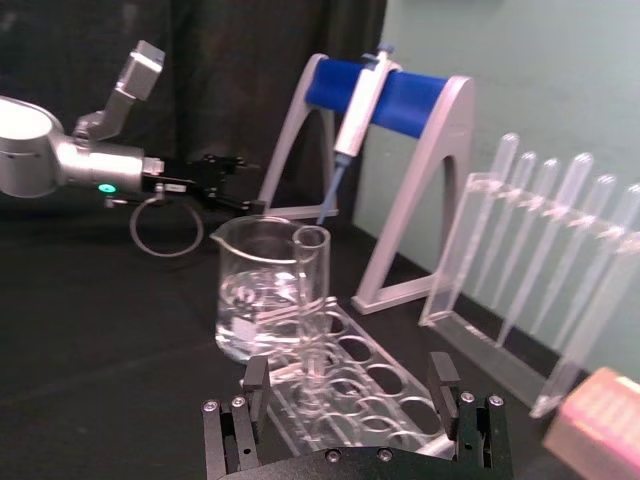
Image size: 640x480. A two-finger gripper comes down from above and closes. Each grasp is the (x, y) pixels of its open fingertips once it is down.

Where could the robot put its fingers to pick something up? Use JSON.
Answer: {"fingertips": [[349, 355], [366, 329]]}

